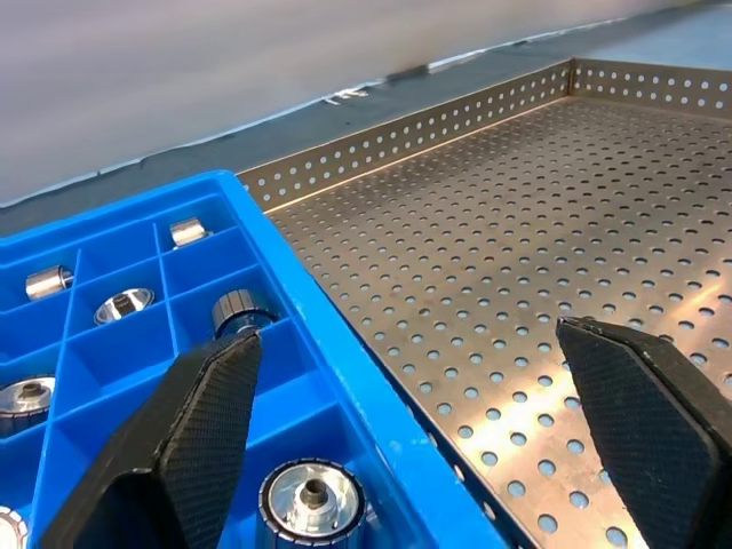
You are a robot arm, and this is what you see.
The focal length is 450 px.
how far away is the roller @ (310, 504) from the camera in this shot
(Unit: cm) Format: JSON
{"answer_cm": 14.4}

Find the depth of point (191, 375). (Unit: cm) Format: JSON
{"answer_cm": 7.6}

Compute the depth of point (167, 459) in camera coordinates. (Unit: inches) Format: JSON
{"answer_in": 2.4}

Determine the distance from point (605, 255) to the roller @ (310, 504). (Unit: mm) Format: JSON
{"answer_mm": 233}

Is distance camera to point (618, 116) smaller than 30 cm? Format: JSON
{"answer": false}

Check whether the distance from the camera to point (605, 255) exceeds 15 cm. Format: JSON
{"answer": true}

